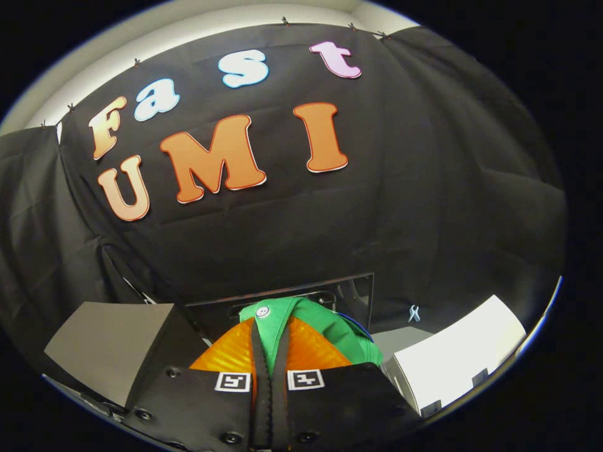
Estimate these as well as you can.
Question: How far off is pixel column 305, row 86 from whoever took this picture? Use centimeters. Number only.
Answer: 65.7

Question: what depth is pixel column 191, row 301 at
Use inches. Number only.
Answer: 37.4

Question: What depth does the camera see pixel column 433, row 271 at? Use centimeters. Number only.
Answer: 95.0

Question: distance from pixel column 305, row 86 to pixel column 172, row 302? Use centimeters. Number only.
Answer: 144.4

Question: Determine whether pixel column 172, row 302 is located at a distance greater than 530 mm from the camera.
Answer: Yes.

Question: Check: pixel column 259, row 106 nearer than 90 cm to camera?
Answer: Yes.

